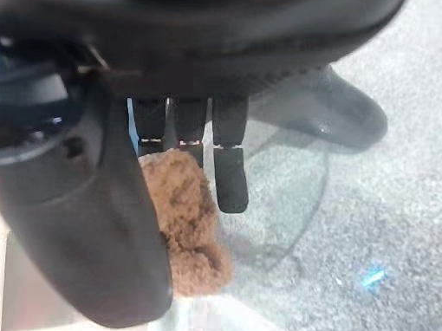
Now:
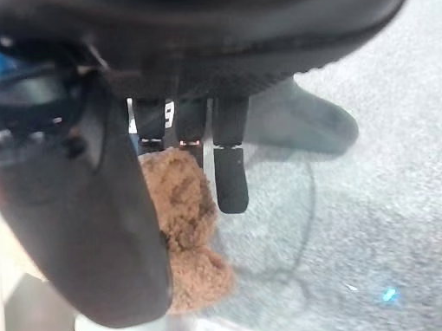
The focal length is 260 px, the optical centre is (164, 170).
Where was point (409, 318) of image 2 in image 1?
[386, 319]
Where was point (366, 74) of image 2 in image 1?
[412, 68]
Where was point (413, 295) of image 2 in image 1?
[397, 300]
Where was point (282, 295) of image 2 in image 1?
[269, 274]
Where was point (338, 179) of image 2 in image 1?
[353, 175]
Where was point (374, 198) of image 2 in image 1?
[386, 201]
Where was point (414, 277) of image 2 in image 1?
[403, 283]
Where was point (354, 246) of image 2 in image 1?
[351, 243]
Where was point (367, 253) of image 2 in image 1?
[362, 252]
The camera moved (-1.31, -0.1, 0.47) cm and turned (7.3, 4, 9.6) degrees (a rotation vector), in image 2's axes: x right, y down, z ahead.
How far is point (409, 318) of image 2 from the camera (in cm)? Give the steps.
Match in image 1: (386, 319)
Lens distortion: small
Without the rotation = (386, 319) rotated by (-7.3, -4, -9.6) degrees = (395, 316)
Parallax in x = 395 - 409 = -14 px
Pixels from centre = 395 - 164 = 231 px
Depth = (focal length * move right - pixels from centre * move ahead) / parallax = (260 * (-1.31) - 231 * 0.47) / (-14) = (-340.6 - 108.57) / (-14) = -449.17 / (-14) = 32.1 cm
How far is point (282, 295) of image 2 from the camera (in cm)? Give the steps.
Match in image 1: (269, 274)
Lens distortion: small
Without the rotation = (269, 274) rotated by (-7.3, -4, -9.6) degrees = (273, 292)
Parallax in x = 273 - 282 = -9 px, too small to triangulate
Depth by eye ~ 41.9 cm
